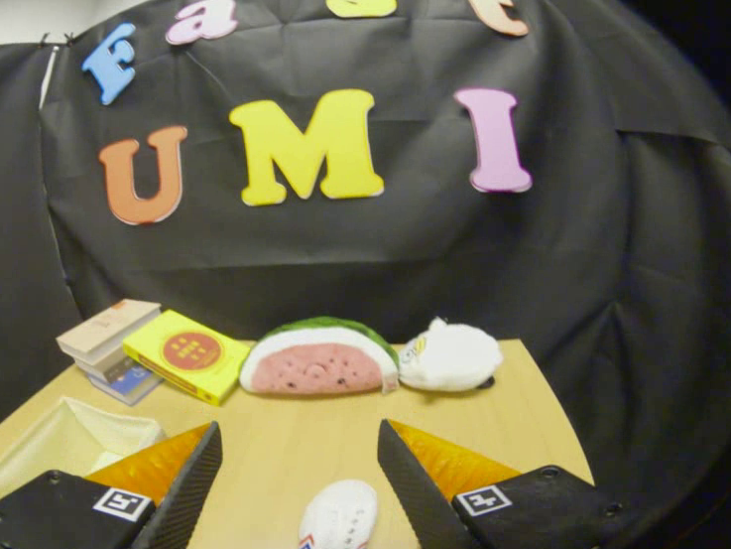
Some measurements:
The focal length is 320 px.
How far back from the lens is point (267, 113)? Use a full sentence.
Along the camera's viewing axis, point (267, 113) is 0.685 meters out.
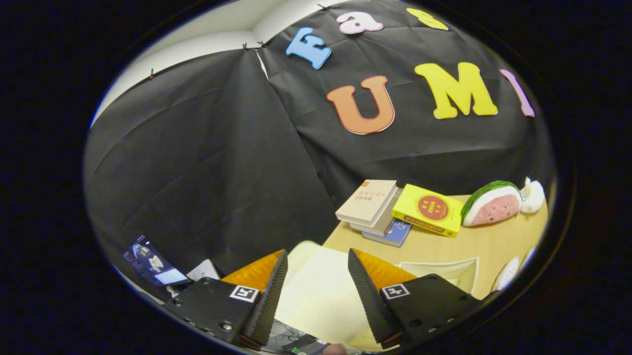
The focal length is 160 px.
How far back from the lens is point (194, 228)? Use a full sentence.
Along the camera's viewing axis, point (194, 228) is 0.599 meters out.
